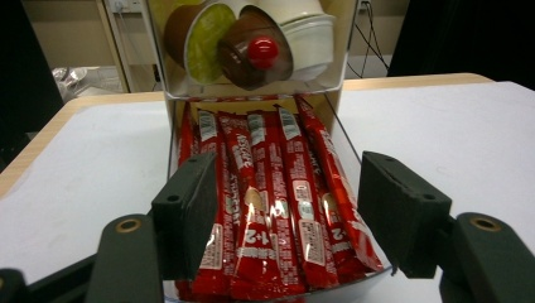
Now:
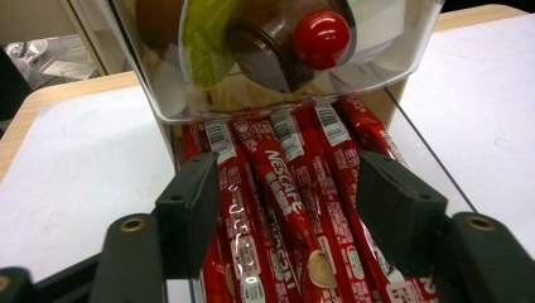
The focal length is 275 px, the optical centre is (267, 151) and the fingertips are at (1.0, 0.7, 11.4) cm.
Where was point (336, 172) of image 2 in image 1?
[285, 154]
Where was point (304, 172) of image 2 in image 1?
[262, 151]
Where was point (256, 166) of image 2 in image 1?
[228, 142]
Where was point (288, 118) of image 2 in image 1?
[259, 118]
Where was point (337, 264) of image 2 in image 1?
[270, 207]
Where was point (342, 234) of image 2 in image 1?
[278, 190]
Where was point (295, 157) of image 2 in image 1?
[258, 142]
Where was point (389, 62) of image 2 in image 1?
[324, 80]
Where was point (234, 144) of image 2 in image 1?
[216, 129]
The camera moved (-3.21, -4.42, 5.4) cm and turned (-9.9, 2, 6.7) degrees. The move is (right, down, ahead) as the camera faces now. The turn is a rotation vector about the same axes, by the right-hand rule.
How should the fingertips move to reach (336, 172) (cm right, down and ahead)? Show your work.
Same point in image 1: (285, 154)
Lens distortion: small
Without the rotation = (285, 154) rotated by (9.9, -2, -6.7) degrees = (273, 105)
Parallax in y = 105 − 172 = -67 px
Pixels from centre = 105 − 151 = -46 px
Depth = (focal length × move down − pixels from centre × move ahead) ÷ parallax = (275 × (-4.42) − (-46) × 5.4) ÷ (-67) = (-1215.5 − (-248.4)) ÷ (-67) = -967.1 ÷ (-67) = 14.4 cm
Right of the camera = (x − centre x) × depth ÷ focal length = (336 − 267) × 14.4 ÷ 275 = 3.6 cm
Down from the camera = (y − centre y) × depth ÷ focal length = (172 − 151) × 14.4 ÷ 275 = 1.1 cm
From the fingertips = (right, down, depth) − fingertips = (3.6, 1.1, 14.4) − (1.0, 0.7, 11.4) = (2.6, 0.4, 3.0) cm
If I closed now, would that point be between the fingertips? no
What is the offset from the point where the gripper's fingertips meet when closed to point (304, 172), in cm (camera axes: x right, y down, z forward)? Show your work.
Same point in image 1: (262, 151)
Lens distortion: small
Without the rotation = (262, 151) rotated by (9.9, -2, -6.7) degrees = (249, 104)
Parallax in y = 104 − 172 = -68 px
Pixels from centre = 104 − 151 = -47 px
Depth = (focal length × move down − pixels from centre × move ahead) ÷ parallax = (275 × (-4.42) − (-47) × 5.4) ÷ (-68) = (-1215.5 − (-253.8)) ÷ (-68) = -961.7 ÷ (-68) = 14.1 cm
Right of the camera = (x − centre x) × depth ÷ focal length = (304 − 267) × 14.1 ÷ 275 = 1.9 cm
Down from the camera = (y − centre y) × depth ÷ focal length = (172 − 151) × 14.1 ÷ 275 = 1.1 cm
From the fingertips = (right, down, depth) − fingertips = (1.9, 1.1, 14.1) − (1.0, 0.7, 11.4) = (0.9, 0.4, 2.7) cm
If I closed now, would that point be between the fingertips? no
